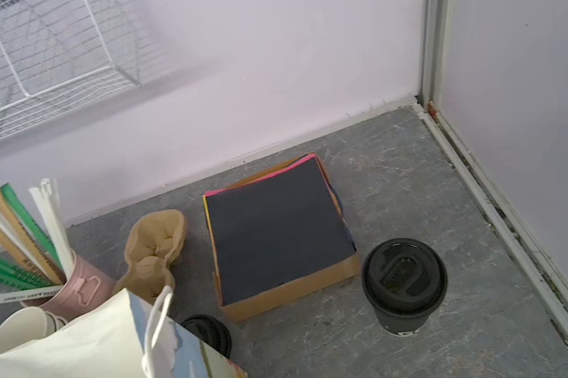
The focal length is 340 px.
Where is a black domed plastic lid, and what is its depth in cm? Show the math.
Position in the image: (403, 267)
Opposite edges: (366, 275), (445, 275)
Size in the image = 445 − 366 = 79 px
True size ≈ 8.0 cm
Distance = focal length × true size ÷ size in the image = 340 × 8.0 ÷ 79 = 34.4 cm
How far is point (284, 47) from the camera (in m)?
0.580
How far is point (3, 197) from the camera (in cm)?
48.0
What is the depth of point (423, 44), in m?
0.611
